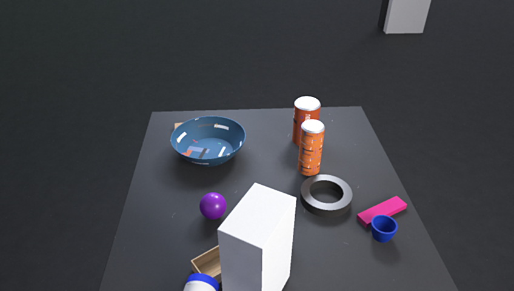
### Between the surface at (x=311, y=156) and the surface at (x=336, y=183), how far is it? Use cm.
About 8.5 centimetres.

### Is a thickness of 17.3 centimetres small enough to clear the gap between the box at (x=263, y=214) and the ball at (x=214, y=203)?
No.

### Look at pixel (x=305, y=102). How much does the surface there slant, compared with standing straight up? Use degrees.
About 90 deg.

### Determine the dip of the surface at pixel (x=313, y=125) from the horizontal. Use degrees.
About 0 deg.

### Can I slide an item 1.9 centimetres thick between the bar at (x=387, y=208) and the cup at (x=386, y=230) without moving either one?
No.

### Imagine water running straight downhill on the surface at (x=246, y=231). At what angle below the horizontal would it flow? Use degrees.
About 0 deg.

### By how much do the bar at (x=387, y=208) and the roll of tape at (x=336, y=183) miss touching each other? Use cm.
About 2.6 centimetres.

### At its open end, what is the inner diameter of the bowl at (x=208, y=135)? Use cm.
About 18.5 centimetres.

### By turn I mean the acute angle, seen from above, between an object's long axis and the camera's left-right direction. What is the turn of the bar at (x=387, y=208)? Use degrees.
About 29 deg.

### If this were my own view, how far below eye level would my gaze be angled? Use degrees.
About 37 deg.

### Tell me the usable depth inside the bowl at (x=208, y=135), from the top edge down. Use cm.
About 4.9 centimetres.

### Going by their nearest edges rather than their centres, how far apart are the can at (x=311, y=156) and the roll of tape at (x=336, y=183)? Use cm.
About 2.1 centimetres.

